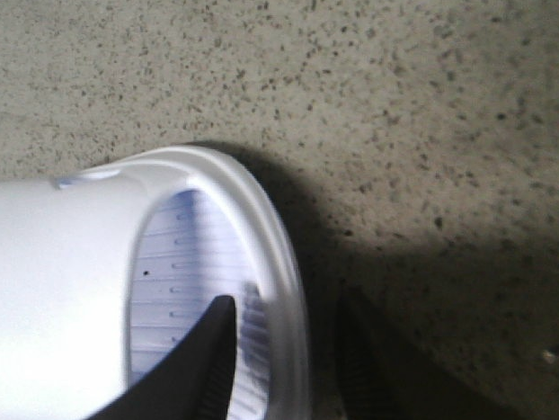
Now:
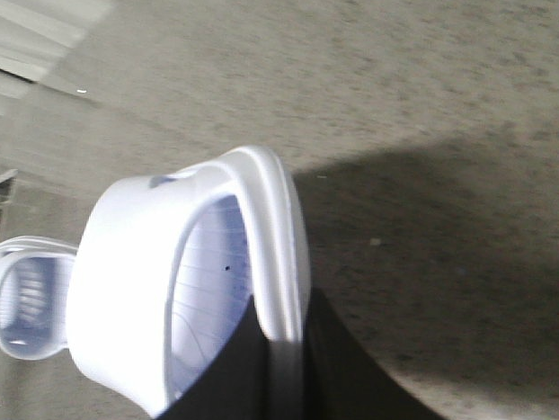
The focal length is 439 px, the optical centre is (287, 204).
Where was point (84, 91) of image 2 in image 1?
out of view
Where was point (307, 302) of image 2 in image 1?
on the gripper
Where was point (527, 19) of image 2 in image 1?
out of view
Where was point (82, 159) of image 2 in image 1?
out of view
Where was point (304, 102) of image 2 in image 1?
[53, 68]
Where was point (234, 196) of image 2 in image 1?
moved
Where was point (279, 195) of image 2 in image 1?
moved
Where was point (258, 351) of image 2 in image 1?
on the gripper
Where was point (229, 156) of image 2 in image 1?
moved
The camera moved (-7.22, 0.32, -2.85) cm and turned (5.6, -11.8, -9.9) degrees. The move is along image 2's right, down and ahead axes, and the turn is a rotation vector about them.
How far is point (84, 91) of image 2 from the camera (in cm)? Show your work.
Same point in image 1: out of view, so can't triangulate
Depth ≈ 66.2 cm
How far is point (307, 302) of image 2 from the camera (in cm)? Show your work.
Same point in image 1: it moves with the camera, so can't triangulate
Depth ≈ 10.2 cm
